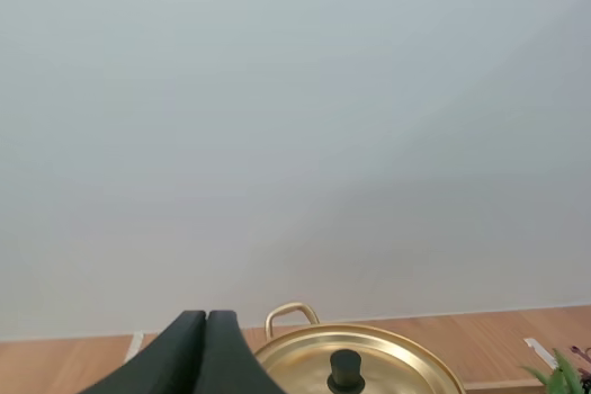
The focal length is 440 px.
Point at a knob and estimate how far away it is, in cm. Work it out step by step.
Pixel: (343, 369)
Edge pixels: (331, 373), (360, 373)
Span in the image = 360 - 331 = 29 px
True span ≈ 2.1 cm
Distance = focal length · true span / span in the image = 440 · 2.1 / 29 = 31.9 cm
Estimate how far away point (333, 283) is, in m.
0.525
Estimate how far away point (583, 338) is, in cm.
48.0
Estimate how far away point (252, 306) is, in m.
0.535
